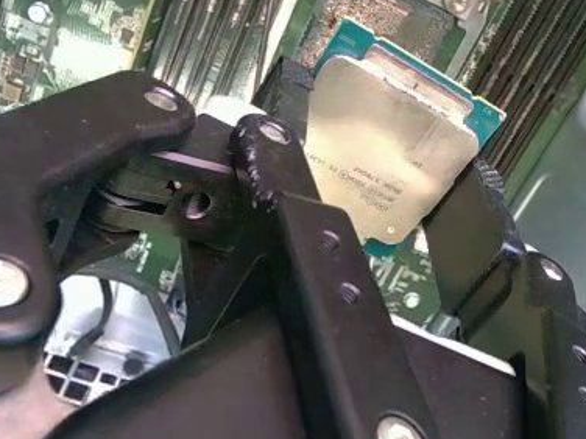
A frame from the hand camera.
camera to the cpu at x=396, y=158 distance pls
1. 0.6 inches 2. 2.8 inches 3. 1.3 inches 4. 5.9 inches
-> 4.
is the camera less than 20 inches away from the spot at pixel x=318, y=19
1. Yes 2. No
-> 1.
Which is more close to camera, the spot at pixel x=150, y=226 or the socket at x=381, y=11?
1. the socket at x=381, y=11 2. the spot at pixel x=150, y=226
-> 2.
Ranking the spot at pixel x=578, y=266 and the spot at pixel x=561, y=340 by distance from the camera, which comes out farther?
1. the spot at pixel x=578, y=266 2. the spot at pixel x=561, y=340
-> 1.
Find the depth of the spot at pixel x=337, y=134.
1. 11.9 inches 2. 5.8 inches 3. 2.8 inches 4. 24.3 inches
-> 2.
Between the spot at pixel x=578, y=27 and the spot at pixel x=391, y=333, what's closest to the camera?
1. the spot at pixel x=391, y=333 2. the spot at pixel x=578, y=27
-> 1.
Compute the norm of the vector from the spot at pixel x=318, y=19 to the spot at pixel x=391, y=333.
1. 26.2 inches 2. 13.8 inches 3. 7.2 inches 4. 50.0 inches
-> 3.
